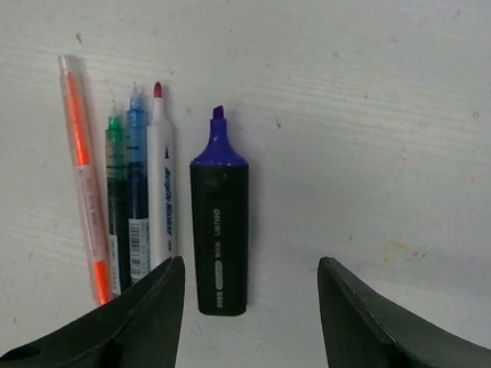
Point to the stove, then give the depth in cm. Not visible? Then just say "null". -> null
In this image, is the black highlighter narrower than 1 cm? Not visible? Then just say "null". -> No
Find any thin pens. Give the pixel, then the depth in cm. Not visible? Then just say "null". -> (125, 199), 22 cm
